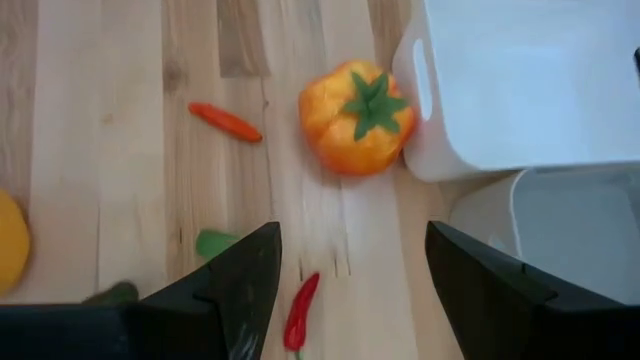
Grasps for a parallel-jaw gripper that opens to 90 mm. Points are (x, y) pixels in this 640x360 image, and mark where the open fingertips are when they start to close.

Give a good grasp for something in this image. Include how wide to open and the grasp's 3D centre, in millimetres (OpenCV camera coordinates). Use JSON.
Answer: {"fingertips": [[214, 141], [236, 104]], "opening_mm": 34, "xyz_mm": [-75, -45, 249]}

